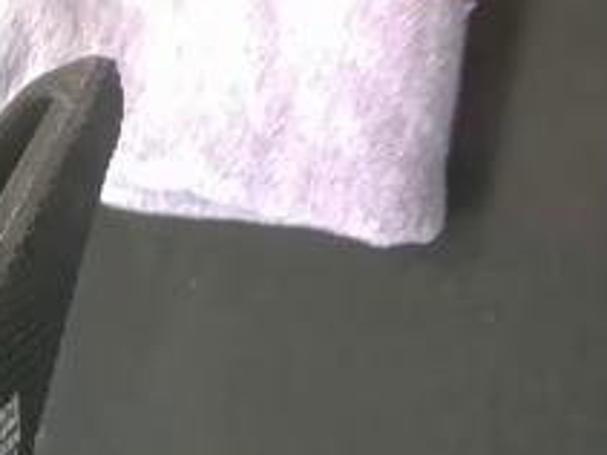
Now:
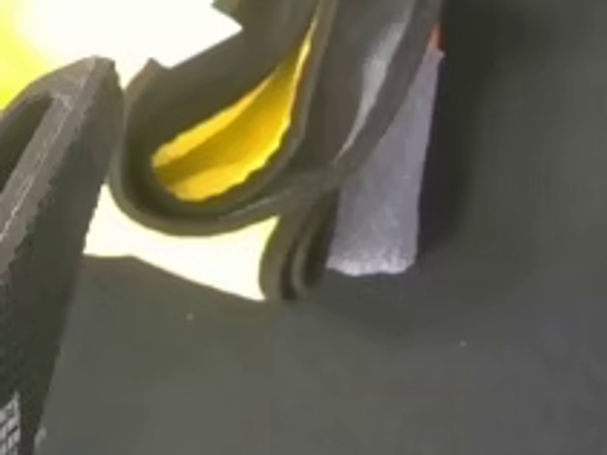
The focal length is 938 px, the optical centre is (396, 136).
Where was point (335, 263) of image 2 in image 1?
[359, 233]
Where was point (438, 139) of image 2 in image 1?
[465, 97]
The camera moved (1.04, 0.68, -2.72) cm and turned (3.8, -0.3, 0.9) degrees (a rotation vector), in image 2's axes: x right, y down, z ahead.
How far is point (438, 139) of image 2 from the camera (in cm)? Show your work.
Match in image 1: (465, 97)
Lens distortion: small
Without the rotation = (465, 97) rotated by (-3.8, 0.3, -0.9) degrees = (470, 158)
Disparity in x = 470 - 438 = 32 px
Pixels from centre = 470 - 396 = 74 px
Depth = (focal length · move right - pixels from centre · move ahead) / disparity = (938 · 1.04 - 74 · (-2.72)) / 32 = (975.52 - (-201.28)) / 32 = 1176.8 / 32 = 36.8 cm
